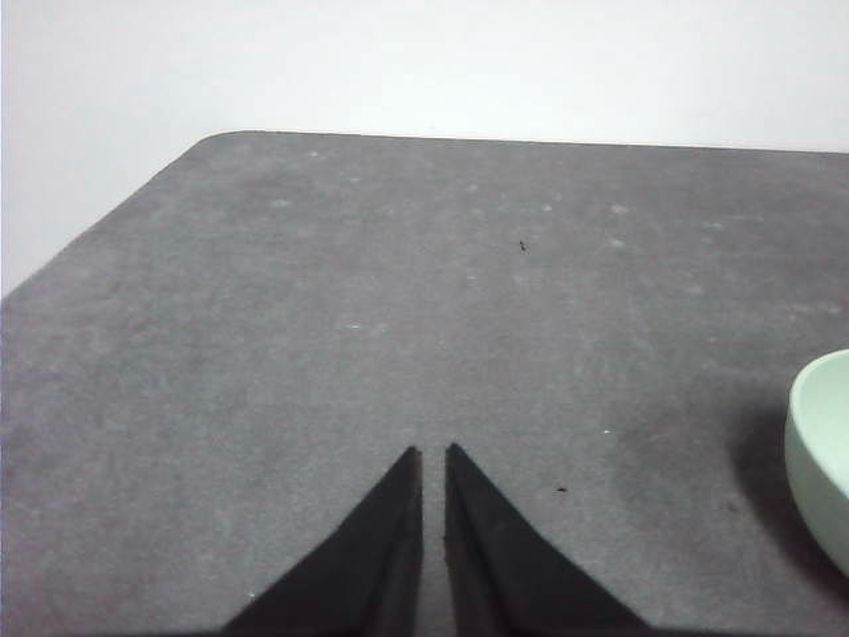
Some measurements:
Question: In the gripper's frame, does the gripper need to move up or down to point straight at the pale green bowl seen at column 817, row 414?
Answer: down

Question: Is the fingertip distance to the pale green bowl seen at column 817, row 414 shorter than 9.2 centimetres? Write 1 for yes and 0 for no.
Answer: 0

